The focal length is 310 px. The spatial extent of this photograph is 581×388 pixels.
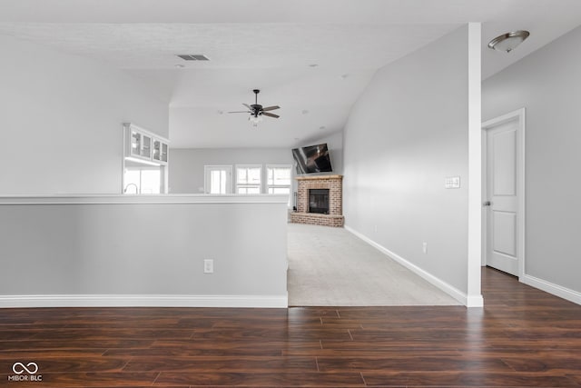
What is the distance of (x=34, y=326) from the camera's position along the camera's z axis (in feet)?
7.75

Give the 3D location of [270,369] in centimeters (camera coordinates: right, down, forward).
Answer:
(-12, 102, 181)

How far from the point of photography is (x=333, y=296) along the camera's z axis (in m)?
3.03

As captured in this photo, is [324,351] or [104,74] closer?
[324,351]

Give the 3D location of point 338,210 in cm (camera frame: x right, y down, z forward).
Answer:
(146, 50, 955)

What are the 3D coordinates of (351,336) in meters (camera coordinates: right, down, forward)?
(0.43, 1.01, 2.20)

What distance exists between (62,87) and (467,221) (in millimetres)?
4522

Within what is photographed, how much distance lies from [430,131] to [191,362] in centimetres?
330

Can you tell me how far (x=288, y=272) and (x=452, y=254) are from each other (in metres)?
1.88

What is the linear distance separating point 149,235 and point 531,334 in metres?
3.13

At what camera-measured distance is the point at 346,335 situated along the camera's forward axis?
87.4 inches

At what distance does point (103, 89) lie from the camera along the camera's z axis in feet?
13.7

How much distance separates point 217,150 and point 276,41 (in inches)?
310

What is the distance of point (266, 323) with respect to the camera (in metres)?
2.43

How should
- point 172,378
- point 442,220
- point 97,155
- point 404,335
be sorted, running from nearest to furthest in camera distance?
point 172,378 → point 404,335 → point 442,220 → point 97,155

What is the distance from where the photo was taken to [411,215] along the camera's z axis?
4.15 meters

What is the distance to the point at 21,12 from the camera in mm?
2645

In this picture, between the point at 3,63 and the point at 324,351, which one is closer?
the point at 324,351

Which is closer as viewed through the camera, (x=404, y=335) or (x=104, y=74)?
(x=404, y=335)

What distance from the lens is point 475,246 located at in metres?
2.87

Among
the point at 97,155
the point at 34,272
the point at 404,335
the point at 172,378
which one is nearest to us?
the point at 172,378

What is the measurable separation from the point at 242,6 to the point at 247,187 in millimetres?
8620

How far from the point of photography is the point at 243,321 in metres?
2.46
